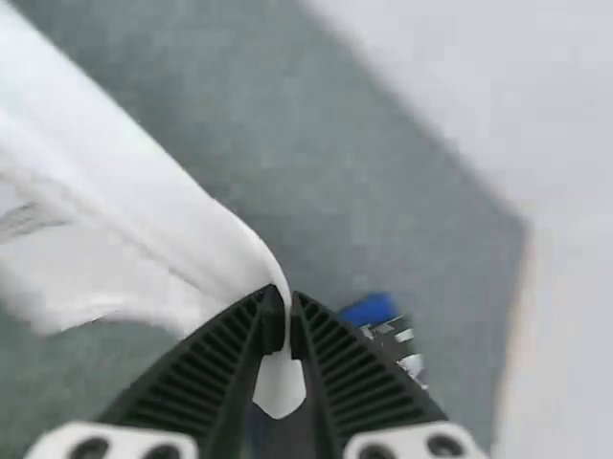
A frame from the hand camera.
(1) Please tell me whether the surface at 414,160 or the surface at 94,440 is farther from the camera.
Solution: surface at 414,160
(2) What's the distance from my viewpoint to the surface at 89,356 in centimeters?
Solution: 28.8
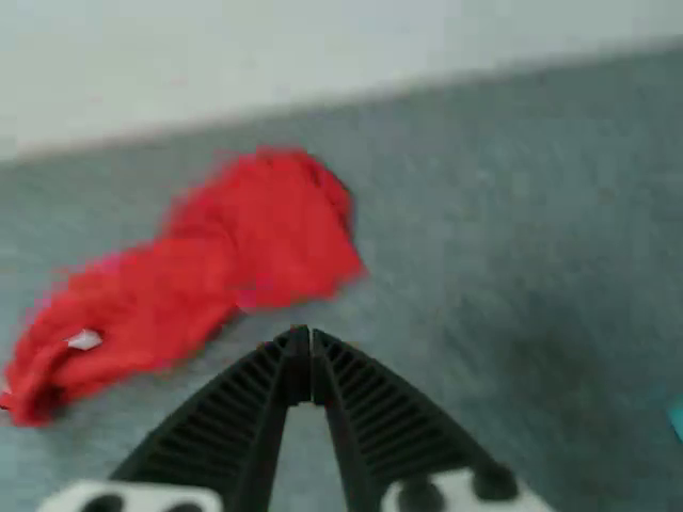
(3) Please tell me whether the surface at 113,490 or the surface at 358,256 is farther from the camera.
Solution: surface at 358,256
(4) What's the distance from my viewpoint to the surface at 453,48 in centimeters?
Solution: 47.8
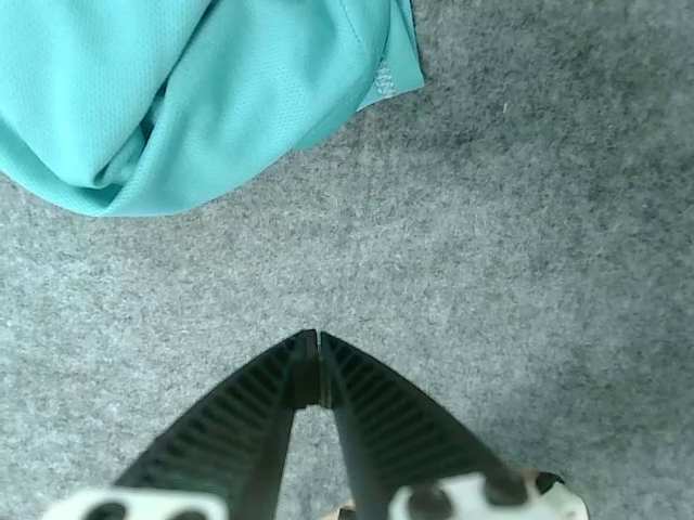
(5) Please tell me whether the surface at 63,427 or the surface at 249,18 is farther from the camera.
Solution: surface at 63,427
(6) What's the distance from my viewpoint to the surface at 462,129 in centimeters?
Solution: 20.0
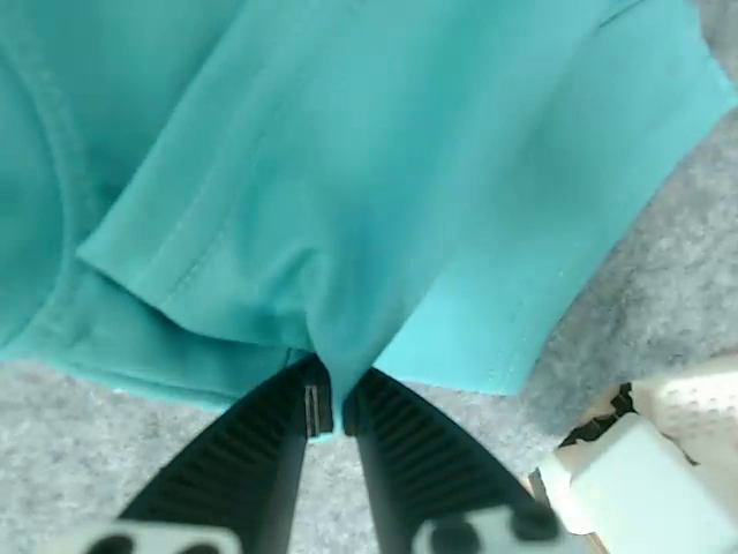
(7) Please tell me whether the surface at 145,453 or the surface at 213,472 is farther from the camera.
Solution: surface at 145,453
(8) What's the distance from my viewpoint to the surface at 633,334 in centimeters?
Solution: 20.2
